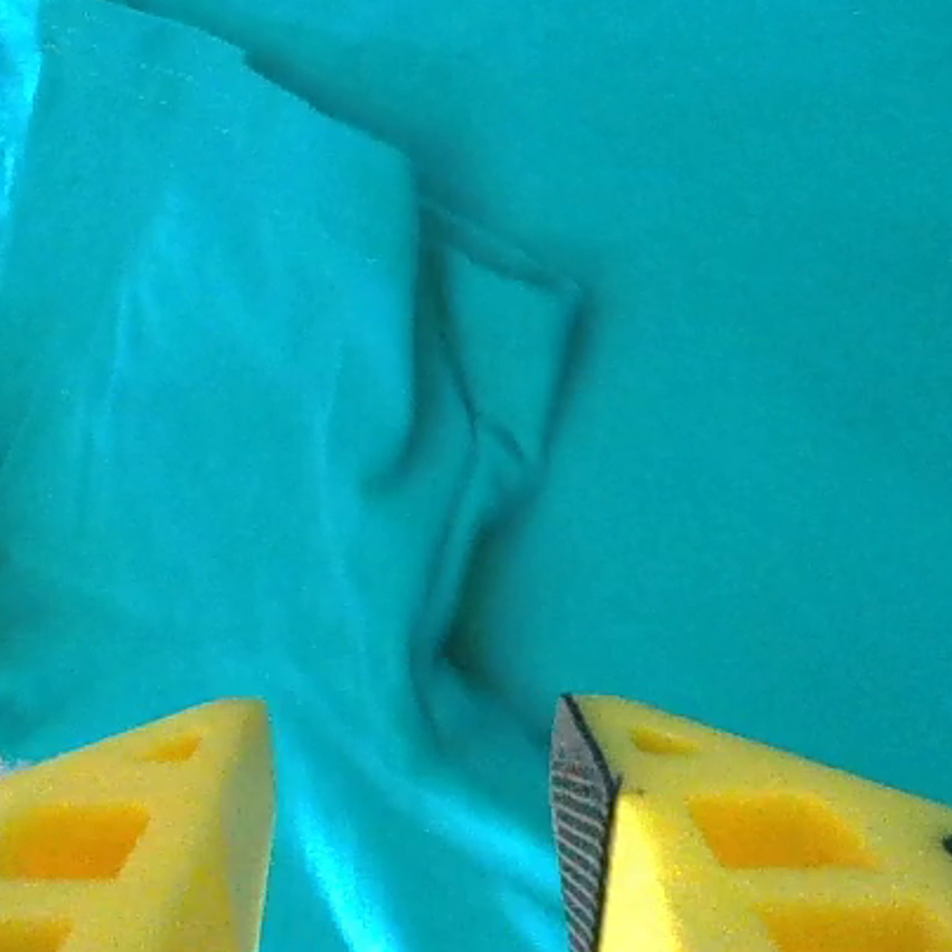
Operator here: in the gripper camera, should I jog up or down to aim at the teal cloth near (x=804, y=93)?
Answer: up
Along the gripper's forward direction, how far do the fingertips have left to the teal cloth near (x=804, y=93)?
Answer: 0.064m
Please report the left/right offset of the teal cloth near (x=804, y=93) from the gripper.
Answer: right: 0.054m
